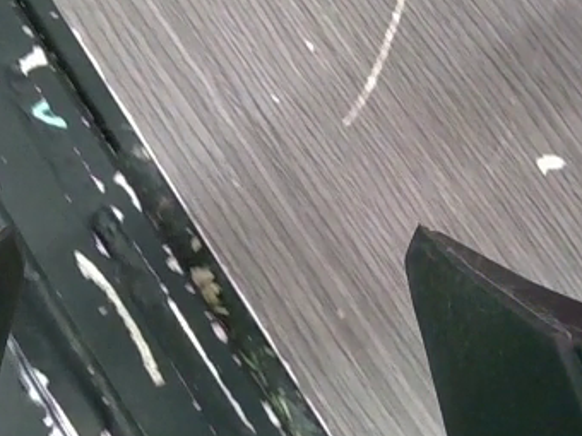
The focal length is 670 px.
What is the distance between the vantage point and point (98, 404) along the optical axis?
216mm

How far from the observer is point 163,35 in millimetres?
231

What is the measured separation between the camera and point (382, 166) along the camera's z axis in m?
0.235

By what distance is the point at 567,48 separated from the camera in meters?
0.247

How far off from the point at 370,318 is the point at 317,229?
0.034 meters

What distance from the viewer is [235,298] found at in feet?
0.752

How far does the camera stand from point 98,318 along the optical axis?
21.9 centimetres

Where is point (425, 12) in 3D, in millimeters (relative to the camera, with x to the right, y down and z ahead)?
(48, -74, 242)

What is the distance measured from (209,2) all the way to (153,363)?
12.6 centimetres

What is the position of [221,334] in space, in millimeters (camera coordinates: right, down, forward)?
(-23, 38, 225)

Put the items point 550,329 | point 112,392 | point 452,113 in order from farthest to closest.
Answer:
point 452,113, point 112,392, point 550,329

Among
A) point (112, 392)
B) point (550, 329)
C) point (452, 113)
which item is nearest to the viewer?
point (550, 329)

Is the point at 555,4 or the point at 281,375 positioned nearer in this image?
the point at 281,375

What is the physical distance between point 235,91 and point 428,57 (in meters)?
0.070

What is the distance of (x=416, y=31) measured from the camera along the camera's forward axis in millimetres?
241

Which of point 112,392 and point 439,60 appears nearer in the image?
point 112,392

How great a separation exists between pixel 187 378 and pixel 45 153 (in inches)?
3.52

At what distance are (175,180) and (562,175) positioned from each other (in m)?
0.134

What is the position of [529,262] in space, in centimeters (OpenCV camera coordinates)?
(8.0, 1.5, 23.8)

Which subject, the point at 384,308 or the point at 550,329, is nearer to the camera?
the point at 550,329

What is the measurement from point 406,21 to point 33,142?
0.138 meters

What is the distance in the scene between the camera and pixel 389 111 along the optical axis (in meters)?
0.237

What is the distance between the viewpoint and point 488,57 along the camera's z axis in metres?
0.243
